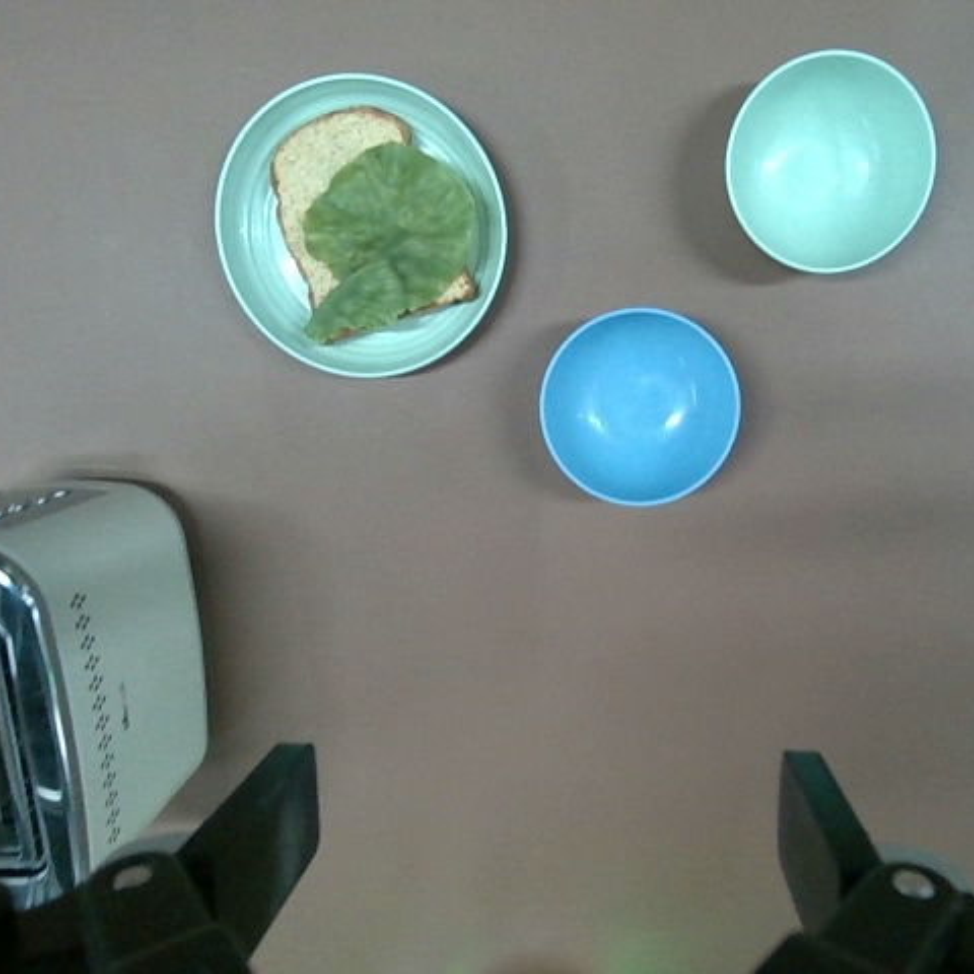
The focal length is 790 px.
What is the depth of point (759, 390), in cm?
58.8
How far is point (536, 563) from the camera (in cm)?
61.5
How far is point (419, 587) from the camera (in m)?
0.618
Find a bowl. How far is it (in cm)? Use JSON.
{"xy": [828, 167], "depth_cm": 54.2}
